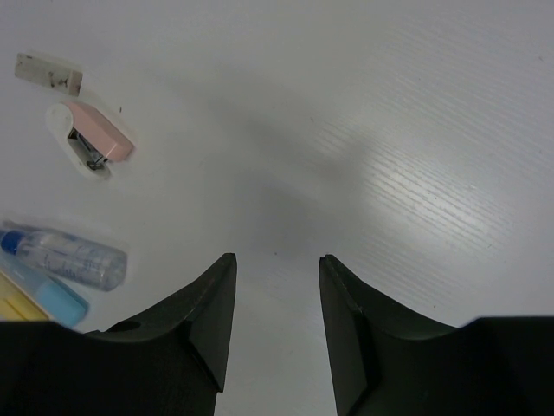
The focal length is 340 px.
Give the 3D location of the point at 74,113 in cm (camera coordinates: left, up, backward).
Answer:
(16.4, 7.7, -26.4)

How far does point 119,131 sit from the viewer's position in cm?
28.5

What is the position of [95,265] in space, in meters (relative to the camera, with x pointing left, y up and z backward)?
(0.158, -0.045, -0.284)

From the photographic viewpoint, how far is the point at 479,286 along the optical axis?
24.8 cm

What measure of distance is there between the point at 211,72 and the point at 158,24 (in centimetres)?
5.9

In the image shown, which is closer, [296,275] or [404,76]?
[404,76]

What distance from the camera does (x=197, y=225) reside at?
284 millimetres

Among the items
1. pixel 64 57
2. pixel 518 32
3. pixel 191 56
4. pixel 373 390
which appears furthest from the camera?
pixel 64 57

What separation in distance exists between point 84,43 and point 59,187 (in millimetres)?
126

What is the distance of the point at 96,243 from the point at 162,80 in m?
0.154

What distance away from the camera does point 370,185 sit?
0.830ft

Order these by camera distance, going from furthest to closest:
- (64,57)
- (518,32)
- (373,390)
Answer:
1. (64,57)
2. (518,32)
3. (373,390)

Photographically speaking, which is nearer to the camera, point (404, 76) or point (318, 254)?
point (404, 76)

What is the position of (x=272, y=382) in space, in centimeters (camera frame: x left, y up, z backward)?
(1.0, -14.6, -29.1)

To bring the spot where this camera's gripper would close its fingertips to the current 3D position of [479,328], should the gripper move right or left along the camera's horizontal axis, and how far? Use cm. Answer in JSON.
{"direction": "right", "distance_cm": 2.4}

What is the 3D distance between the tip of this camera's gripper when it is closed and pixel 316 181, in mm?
123

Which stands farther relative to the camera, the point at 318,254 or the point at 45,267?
the point at 45,267

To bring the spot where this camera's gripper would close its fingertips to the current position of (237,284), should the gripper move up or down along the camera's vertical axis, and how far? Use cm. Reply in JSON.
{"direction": "down", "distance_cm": 3.9}

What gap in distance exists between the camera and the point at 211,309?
92 millimetres

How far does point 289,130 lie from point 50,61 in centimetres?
21.8

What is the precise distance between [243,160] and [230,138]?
0.067 feet

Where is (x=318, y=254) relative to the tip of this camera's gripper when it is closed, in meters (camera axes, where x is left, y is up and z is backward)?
(-0.031, -0.011, -0.119)

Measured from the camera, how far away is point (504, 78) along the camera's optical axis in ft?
0.744

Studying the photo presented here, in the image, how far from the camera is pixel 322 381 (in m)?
0.282

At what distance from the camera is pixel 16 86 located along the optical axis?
29.9cm

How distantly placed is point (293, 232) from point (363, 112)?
104mm

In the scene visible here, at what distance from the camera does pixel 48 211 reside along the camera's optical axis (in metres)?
0.310
